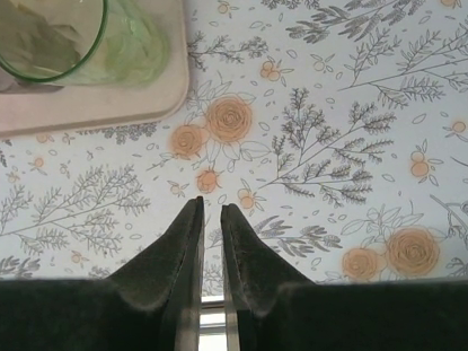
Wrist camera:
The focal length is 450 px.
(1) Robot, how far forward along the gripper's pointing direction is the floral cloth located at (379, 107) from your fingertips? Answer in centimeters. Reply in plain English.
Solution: In the pointing direction, the distance still to close between the jaws and the floral cloth located at (379, 107) is 17.4 centimeters.
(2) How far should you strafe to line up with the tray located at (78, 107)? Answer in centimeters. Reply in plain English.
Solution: Seen from the wrist camera, the tray located at (78, 107) is offset from the fingertips by 12.6 centimeters to the left.
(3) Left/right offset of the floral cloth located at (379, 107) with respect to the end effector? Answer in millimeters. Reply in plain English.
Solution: The arm's lateral step to align the jaws with the floral cloth located at (379, 107) is 129 millimeters to the right.
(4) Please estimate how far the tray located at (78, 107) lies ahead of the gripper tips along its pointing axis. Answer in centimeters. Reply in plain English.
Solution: Only counting the approach direction, the tray located at (78, 107) is forward of the fingertip plane by 21.1 centimeters.
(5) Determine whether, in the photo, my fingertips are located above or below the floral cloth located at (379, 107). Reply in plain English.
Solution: In the photo, the fingertips are below the floral cloth located at (379, 107).
